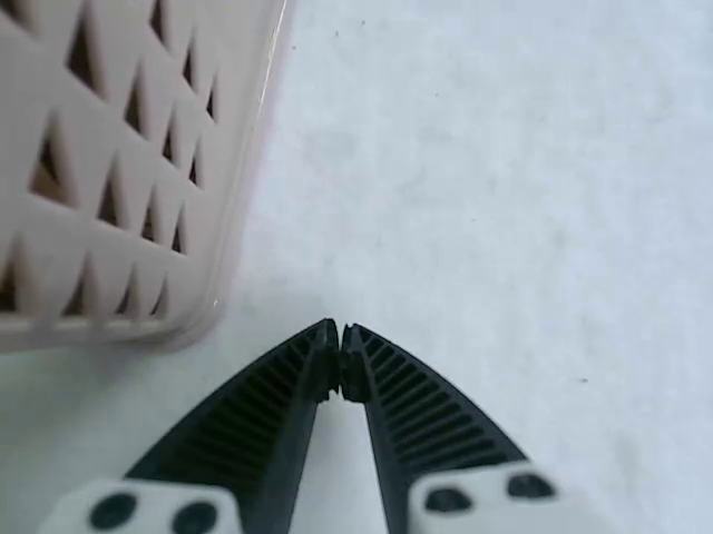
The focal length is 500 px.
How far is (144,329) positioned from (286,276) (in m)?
0.044

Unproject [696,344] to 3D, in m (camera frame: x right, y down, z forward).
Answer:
(0.089, 0.021, 0.138)

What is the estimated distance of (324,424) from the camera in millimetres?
132

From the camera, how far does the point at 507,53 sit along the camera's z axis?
0.145m

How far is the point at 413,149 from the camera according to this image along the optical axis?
0.460 feet

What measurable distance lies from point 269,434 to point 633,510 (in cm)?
10.3

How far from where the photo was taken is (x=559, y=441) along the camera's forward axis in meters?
0.133

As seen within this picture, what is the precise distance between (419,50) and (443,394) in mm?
98

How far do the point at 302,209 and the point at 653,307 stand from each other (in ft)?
0.327

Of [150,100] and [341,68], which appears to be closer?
[150,100]

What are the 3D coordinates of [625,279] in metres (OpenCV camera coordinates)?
(0.070, 0.003, 0.139)

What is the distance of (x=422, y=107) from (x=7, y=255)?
11.0 cm

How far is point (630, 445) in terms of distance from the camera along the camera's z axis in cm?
13.4

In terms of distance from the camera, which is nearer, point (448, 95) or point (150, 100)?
point (150, 100)

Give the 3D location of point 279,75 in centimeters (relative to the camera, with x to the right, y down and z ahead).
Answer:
(-2.6, -5.4, 14.1)

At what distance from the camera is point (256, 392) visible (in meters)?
0.098

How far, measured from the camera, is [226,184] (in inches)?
4.74

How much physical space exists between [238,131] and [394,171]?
4.3cm

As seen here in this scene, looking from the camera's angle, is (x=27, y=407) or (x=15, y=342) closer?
(x=15, y=342)

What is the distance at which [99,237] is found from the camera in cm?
7.3

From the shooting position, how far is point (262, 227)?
5.32 inches
